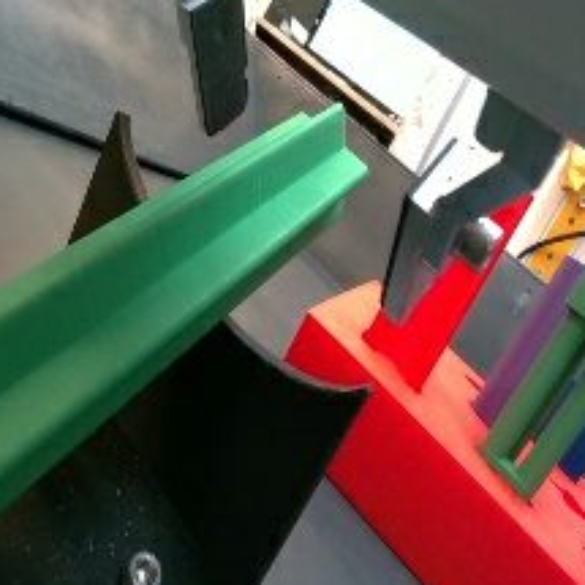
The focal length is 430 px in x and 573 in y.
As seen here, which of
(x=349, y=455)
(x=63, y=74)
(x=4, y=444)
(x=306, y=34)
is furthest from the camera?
(x=306, y=34)

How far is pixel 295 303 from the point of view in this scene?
1.325ft

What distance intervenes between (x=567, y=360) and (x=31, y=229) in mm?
281

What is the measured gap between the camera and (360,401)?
0.12m

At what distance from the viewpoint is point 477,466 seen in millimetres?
219

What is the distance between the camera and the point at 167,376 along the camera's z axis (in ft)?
0.47

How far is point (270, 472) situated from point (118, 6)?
1.283 feet

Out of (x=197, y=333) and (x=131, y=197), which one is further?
(x=131, y=197)

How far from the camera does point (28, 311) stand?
9.1 centimetres

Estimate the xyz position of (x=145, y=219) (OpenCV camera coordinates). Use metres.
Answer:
(-0.037, -0.014, 0.106)

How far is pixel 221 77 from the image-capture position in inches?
6.07

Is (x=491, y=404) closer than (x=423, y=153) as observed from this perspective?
Yes

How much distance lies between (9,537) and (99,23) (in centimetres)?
35.9

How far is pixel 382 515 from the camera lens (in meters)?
0.22

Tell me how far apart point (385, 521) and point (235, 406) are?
0.415 feet

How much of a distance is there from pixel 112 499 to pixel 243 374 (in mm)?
50

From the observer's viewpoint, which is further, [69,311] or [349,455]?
[349,455]

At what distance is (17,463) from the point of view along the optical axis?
0.09 meters

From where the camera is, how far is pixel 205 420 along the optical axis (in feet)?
0.45

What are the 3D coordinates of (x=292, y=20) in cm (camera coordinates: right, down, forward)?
(0.0, -111.3, 227.1)

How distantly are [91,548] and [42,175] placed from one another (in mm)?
210

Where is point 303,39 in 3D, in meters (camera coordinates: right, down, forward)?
(0.058, -1.014, 2.229)

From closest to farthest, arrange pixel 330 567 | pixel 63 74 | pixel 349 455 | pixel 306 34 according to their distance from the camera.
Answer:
pixel 330 567, pixel 349 455, pixel 63 74, pixel 306 34
